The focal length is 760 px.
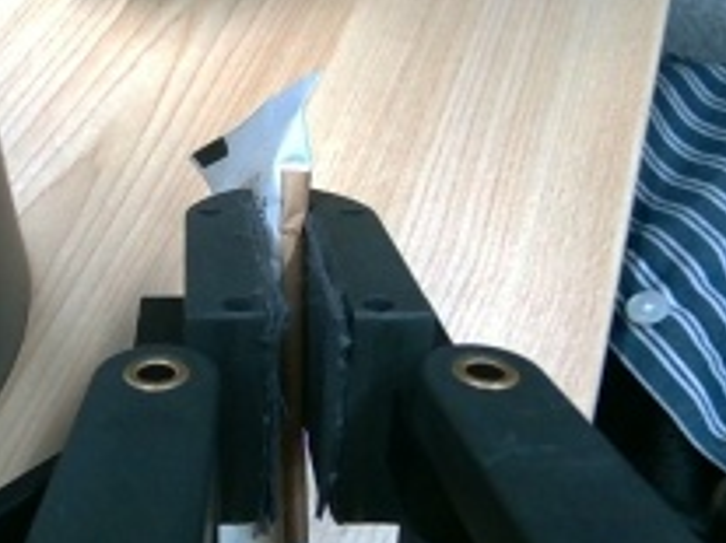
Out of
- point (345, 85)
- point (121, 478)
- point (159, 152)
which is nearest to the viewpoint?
point (121, 478)

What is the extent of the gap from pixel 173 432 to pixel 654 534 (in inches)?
1.52

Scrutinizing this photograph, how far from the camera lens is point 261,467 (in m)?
0.088

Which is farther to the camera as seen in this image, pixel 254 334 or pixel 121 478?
pixel 254 334

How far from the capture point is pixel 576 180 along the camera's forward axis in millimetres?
201

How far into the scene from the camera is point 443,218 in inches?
7.27

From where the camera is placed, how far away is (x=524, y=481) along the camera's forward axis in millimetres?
64

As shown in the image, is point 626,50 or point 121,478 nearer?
point 121,478

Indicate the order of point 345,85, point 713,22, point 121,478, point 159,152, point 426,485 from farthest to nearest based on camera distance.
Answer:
1. point 713,22
2. point 345,85
3. point 159,152
4. point 426,485
5. point 121,478

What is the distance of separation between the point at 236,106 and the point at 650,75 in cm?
11.7

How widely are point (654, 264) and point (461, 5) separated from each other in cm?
9.7

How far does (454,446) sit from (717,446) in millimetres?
173

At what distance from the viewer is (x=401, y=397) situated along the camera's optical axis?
85 millimetres

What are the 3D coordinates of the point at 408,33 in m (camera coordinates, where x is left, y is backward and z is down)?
(-0.011, -0.211, -0.064)

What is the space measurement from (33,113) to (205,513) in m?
0.139

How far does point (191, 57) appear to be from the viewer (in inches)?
7.39

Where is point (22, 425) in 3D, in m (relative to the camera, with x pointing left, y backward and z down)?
(0.065, -0.136, 0.030)

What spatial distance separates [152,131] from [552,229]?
98 millimetres

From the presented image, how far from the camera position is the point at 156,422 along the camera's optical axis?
6.8 centimetres

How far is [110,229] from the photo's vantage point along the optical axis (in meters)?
0.160

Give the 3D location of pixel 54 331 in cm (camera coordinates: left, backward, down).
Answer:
(6.2, -14.6, 1.2)

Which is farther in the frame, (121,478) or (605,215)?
(605,215)

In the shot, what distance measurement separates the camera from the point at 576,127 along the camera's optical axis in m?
0.210
